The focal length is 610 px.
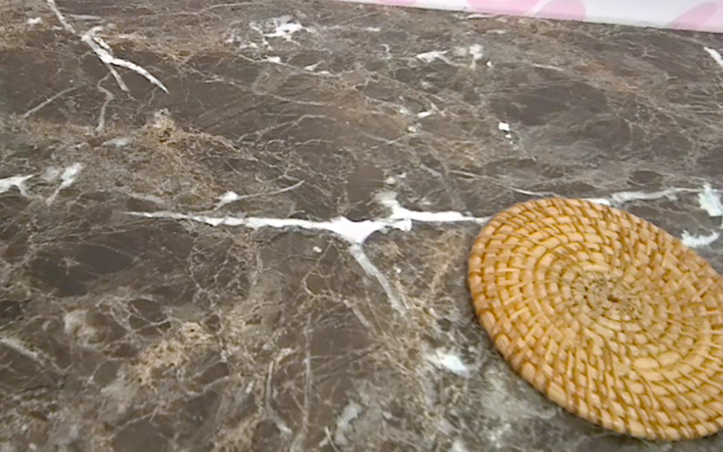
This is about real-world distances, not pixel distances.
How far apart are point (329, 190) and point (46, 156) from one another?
0.140 metres

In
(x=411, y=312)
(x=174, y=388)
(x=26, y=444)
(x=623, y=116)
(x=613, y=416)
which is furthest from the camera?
(x=623, y=116)

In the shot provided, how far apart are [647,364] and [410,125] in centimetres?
14.9

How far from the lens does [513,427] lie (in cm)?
22.9

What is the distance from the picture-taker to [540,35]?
16.23 inches

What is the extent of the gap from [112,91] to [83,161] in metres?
0.055

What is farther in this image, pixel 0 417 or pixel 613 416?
pixel 613 416

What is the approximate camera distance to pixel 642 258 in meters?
0.286

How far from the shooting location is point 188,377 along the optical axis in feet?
0.708

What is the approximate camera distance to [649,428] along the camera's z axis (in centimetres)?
23.3

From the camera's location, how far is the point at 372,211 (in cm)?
28.7

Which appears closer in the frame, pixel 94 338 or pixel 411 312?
pixel 94 338

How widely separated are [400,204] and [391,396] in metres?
0.093

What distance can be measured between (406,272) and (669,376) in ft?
0.318

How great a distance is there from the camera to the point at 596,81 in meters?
0.385

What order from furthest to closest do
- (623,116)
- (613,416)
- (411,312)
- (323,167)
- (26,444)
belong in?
(623,116)
(323,167)
(411,312)
(613,416)
(26,444)

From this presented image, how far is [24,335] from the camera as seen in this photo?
0.214m

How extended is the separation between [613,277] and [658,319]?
0.069ft

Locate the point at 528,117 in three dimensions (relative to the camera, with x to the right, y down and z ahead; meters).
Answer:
(0.086, -0.056, 0.353)

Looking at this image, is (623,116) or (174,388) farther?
(623,116)

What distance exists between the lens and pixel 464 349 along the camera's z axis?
0.246m

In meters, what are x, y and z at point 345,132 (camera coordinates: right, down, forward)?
(-0.011, -0.046, 0.321)

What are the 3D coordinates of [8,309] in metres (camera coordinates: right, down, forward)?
(-0.139, 0.031, 0.219)
